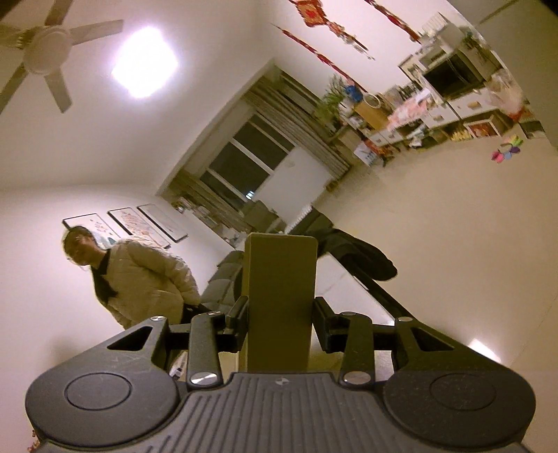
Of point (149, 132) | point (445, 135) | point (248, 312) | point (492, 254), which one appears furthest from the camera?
point (149, 132)

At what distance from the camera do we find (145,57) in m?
1.835

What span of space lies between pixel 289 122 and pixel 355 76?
1.788 metres

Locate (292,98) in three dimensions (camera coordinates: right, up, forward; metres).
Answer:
(0.200, 2.632, 4.411)

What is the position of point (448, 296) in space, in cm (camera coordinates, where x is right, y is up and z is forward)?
(86.6, -29.8, 113.3)

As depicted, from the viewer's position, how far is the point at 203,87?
315.0cm

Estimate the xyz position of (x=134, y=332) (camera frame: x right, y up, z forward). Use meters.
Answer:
(-0.049, -0.032, 0.074)

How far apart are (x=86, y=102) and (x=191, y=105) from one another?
1.844 m

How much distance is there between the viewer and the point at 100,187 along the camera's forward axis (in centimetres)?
264.0

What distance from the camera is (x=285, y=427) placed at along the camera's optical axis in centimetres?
4.0

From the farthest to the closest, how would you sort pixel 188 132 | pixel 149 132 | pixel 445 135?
pixel 188 132 → pixel 149 132 → pixel 445 135

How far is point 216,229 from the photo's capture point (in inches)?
183.08

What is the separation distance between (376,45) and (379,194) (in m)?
1.769

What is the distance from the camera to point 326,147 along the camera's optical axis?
4.615 m

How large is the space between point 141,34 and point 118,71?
41.2 centimetres

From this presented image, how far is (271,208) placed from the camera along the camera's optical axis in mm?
5008

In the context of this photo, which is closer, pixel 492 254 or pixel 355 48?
pixel 492 254

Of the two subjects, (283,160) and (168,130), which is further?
(283,160)

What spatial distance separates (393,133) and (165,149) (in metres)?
3.254

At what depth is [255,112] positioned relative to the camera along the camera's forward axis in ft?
15.147

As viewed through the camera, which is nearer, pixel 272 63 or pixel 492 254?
pixel 492 254

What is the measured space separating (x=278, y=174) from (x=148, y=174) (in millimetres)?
2384

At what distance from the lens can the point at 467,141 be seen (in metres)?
1.818
